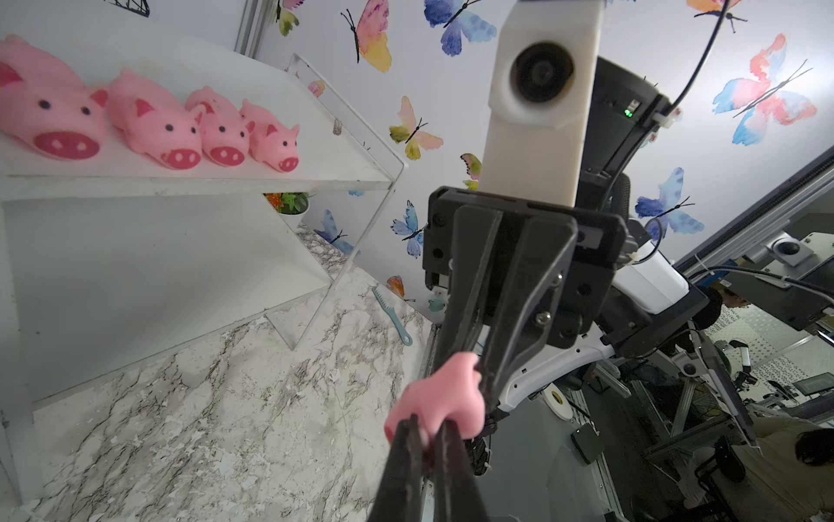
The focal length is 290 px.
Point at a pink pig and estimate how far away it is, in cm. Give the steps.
Location: (149, 115)
Endpoints: (139, 153), (169, 92)
Apparent size = sqrt((169 - 139)^2 + (153 - 92)^2) = 68 px
Actual size ≈ 3.5 cm
Distance from the camera = focal length * actual size / apparent size = 290 * 3.5 / 68 = 14.9 cm
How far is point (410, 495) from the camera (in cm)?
6.3
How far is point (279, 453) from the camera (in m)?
0.396
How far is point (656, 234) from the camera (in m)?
0.626
